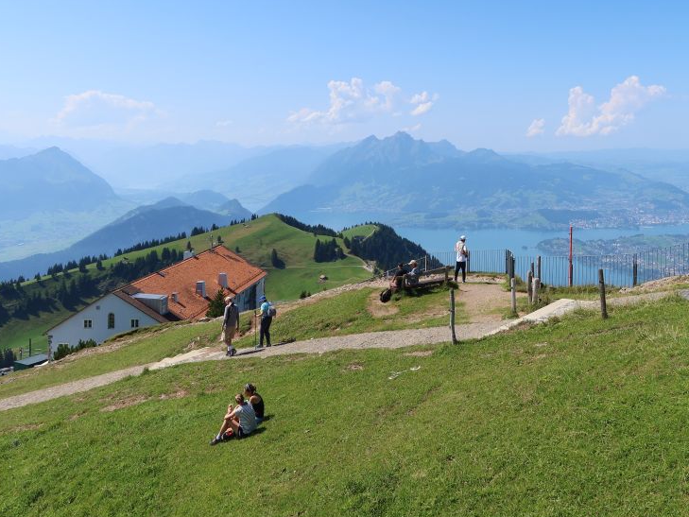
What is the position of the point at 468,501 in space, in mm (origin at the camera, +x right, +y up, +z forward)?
(2278, -4461, 9986)

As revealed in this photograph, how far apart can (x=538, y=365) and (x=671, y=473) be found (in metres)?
5.91

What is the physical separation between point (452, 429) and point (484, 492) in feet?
8.34

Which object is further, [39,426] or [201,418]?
[39,426]

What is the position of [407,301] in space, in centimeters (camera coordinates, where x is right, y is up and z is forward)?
(343, -237, 2919)

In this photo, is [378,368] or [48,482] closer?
[48,482]

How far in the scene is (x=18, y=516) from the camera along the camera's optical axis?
14996 millimetres

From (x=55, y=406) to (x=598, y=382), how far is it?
23036 mm

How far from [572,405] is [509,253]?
1750 centimetres

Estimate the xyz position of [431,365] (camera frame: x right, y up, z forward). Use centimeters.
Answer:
(289, -355, 1795)

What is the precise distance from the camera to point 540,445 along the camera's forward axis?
426 inches

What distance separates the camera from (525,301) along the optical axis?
25.3 m

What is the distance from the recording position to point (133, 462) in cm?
1584

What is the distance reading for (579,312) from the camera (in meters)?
19.8

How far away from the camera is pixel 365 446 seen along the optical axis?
13254 millimetres

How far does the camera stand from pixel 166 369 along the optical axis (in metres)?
27.4

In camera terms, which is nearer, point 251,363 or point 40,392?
point 251,363

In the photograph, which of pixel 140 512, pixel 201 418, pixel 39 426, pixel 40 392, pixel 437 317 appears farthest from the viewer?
pixel 40 392

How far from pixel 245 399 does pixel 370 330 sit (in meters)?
10.3

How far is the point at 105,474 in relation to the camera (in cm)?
1555

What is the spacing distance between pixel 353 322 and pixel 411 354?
8.72 meters

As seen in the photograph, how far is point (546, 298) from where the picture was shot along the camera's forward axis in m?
24.2

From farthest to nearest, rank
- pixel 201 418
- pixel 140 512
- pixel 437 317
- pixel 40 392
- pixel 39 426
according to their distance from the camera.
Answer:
pixel 40 392, pixel 437 317, pixel 39 426, pixel 201 418, pixel 140 512
